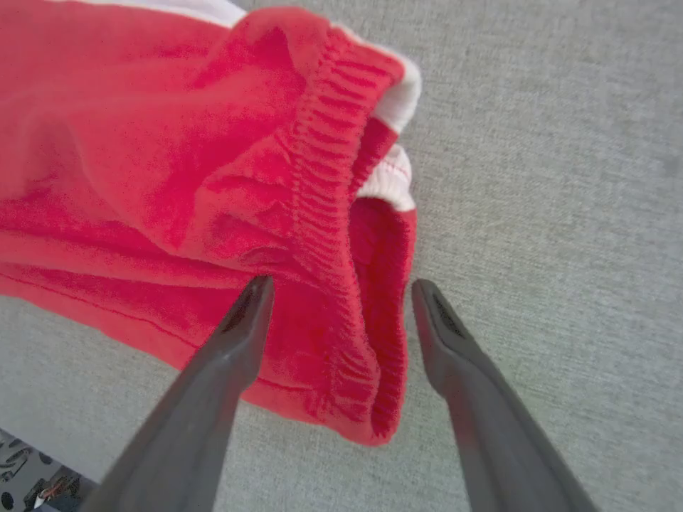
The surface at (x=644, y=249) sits 10.9 centimeters from the camera.
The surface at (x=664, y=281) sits 10.8 centimeters from the camera.
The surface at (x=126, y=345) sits 15.2 centimeters from the camera.
